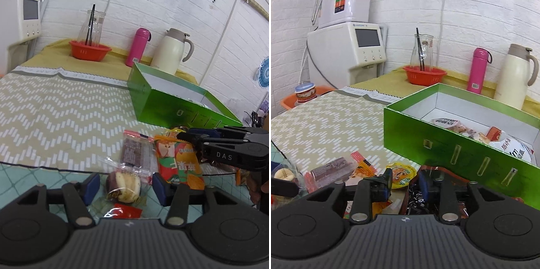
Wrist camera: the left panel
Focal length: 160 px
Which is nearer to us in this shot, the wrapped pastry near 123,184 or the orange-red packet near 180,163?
The wrapped pastry is closest.
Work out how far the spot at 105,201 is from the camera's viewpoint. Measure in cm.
It's roughly 14 centimetres from the lens.
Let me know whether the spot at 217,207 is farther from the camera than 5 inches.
no
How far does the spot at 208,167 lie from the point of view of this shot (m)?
That's 0.25 metres.
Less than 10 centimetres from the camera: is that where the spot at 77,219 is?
yes
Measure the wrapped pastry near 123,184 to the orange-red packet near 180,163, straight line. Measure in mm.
I'd say 98 millimetres.
